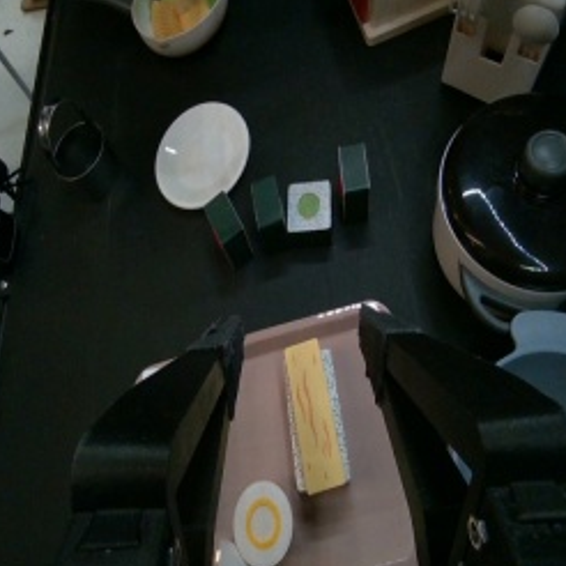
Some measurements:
Checking: how far is point (x=491, y=463) from my camera right now?
Answer:
About 7.2 cm
what is distance of point (x=150, y=318) to the camera
Answer:
About 33.3 cm
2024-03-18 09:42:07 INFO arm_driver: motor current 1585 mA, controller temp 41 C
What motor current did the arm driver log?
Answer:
1585 mA
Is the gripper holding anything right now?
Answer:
No, its fingers are open and nothing is held between them
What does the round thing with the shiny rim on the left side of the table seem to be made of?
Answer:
Metal, by the look of it
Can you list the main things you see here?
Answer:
Toy sushi pieces, a pink tray, a white plate, a lidded pot, a bowl, a metal cup or ring, and gripper fingers
Find the distance between the black pot @ (x=523, y=199) and the camera.
Answer:
About 24.6 cm
In this picture, how far from the camera is point (x=488, y=459)?
Answer:
About 7.3 cm
